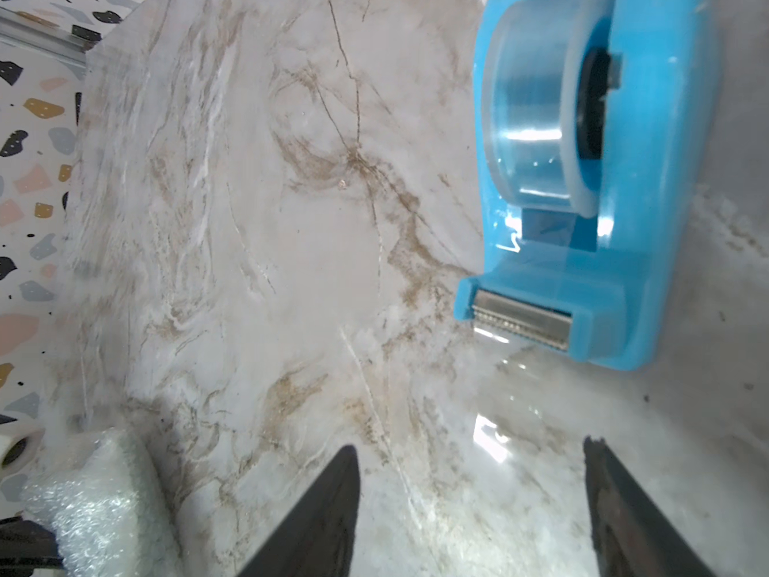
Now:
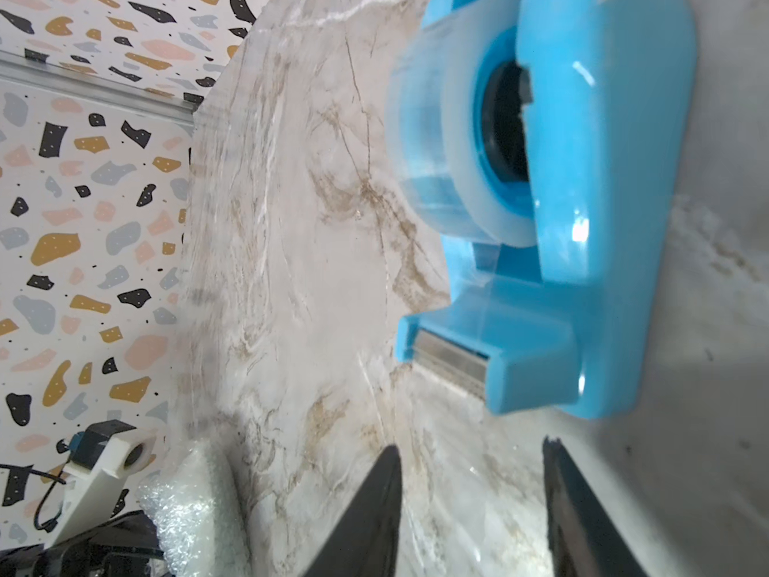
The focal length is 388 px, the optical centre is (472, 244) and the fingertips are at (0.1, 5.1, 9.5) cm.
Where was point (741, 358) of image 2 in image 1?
[748, 318]
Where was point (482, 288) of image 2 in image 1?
[528, 256]
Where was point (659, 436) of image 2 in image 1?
[675, 385]
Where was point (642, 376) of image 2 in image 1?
[660, 337]
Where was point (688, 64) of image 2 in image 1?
[717, 73]
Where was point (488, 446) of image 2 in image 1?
[499, 408]
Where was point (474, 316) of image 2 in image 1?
[532, 279]
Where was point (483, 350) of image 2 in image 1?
[562, 307]
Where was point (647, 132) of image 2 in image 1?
[699, 125]
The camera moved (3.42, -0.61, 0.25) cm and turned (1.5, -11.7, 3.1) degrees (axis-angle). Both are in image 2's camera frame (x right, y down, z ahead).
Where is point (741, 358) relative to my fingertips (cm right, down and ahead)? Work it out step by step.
Match in image 1: (748, 318)
Lens distortion: small
Corrected for the turn = (748, 318) rotated by (-1.5, 11.7, -3.1) degrees = (897, 324)
Disparity in x = 897 - 741 = 156 px
Pixels from centre = 897 - 472 = 425 px
Depth = (focal length · move right - pixels from centre · move ahead) / disparity = (388 · 3.42 - 425 · 0.25) / 156 = (1326.96 - 106.25) / 156 = 1220.71 / 156 = 7.8 cm
Right of the camera = (x - centre x) · depth / focal length = (741 - 472) · 7.8 / 388 = 5.4 cm
Down from the camera = (y - centre y) · depth / focal length = (358 - 244) · 7.8 / 388 = 2.3 cm
Offset = (right, down, depth) - fingertips = (5.4, 2.3, 7.8) - (0.1, 5.1, 9.5) = (5.3, -2.8, -1.7) cm
Is that point where the fingertips would close? no
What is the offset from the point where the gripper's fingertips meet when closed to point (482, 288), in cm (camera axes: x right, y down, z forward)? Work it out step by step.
Match in image 1: (528, 256)
Lens distortion: small
Corrected for the turn = (528, 256) rotated by (-1.5, 11.7, -3.1) degrees = (614, 262)
Disparity in x = 614 - 482 = 132 px
Pixels from centre = 614 - 472 = 142 px
Depth = (focal length · move right - pixels from centre · move ahead) / disparity = (388 · 3.42 - 142 · 0.25) / 132 = (1326.96 - 35.5) / 132 = 1291.46 / 132 = 9.8 cm
Right of the camera = (x - centre x) · depth / focal length = (482 - 472) · 9.8 / 388 = 0.3 cm
Down from the camera = (y - centre y) · depth / focal length = (288 - 244) · 9.8 / 388 = 1.1 cm
Offset = (right, down, depth) - fingertips = (0.3, 1.1, 9.8) - (0.1, 5.1, 9.5) = (0.2, -4.0, 0.3) cm
Is that point where the fingertips would close? no
